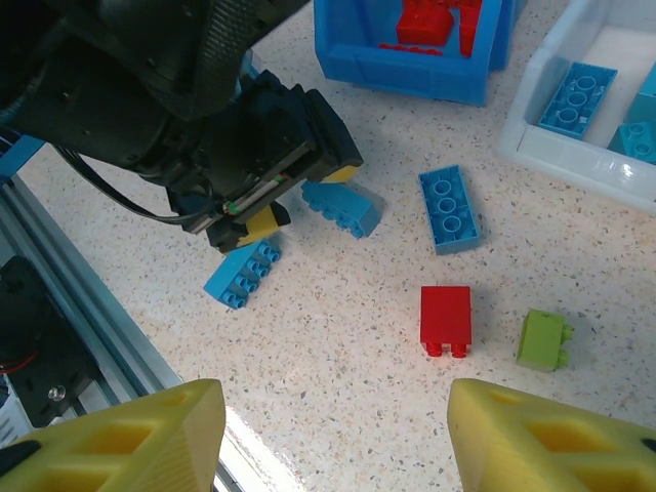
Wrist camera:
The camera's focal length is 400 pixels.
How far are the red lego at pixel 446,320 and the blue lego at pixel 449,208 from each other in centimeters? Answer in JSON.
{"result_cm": 9.3}
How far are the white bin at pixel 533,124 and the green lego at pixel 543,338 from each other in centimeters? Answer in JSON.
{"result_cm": 16.4}
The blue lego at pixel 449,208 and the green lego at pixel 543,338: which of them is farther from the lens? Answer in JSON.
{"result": "blue lego"}
